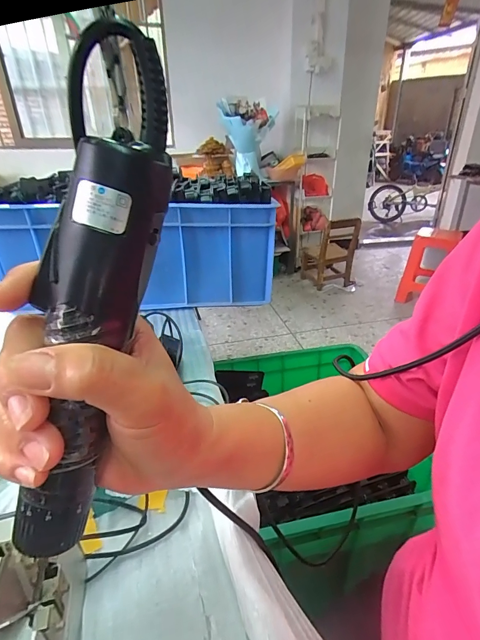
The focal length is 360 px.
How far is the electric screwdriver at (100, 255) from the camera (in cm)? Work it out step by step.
Edges: (138, 27), (46, 558)
Physical span across the line of sight ≈ 24.7 cm
Span in the image = sqrt((138 - 46)^2 + (558 - 27)^2) = 539 px
Distance = focal length * physical span / span in the image = 360 * 24.7 / 539 = 16.5 cm
